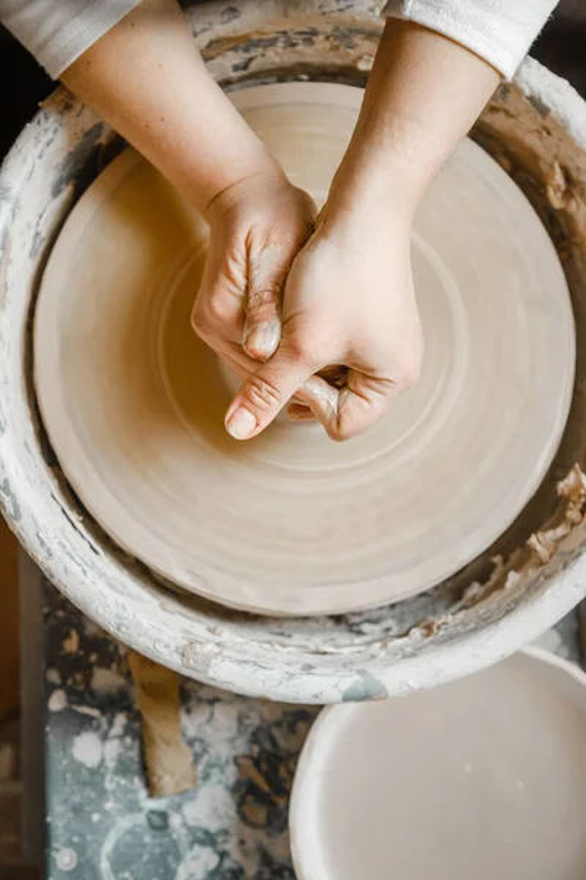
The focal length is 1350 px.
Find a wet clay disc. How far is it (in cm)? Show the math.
Location: (293, 471)
Opposite edges: (38, 383), (570, 392)
Apparent size = √((570 - 38)² + (392 - 383)²) = 532 px
Real size ≈ 30.4 cm
Depth = focal length · real size / apparent size = 1350 · 30.4 / 532 = 77.1 cm
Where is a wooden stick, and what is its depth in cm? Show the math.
Location: (161, 728)
Opposite edges: (145, 657), (175, 794)
Apparent size = √((175 - 145)² + (794 - 657)²) = 140 px
Real size ≈ 8.8 cm
Depth = focal length · real size / apparent size = 1350 · 8.8 / 140 = 84.9 cm
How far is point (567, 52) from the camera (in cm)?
88.4
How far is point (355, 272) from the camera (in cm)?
66.3
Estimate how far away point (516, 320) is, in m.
0.774
